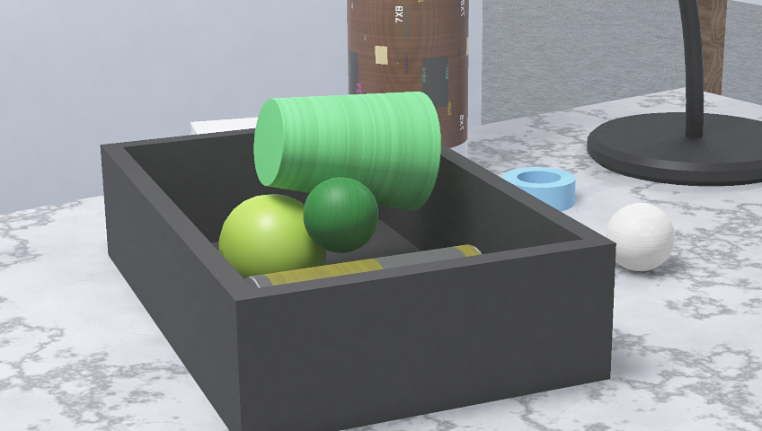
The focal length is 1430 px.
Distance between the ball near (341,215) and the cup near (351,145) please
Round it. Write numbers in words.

Five centimetres

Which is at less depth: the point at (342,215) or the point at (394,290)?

The point at (394,290)

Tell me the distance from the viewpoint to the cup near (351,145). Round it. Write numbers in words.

Eighty-one centimetres

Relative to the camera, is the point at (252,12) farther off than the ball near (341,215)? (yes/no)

Yes

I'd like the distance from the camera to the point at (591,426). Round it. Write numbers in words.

Seventy centimetres

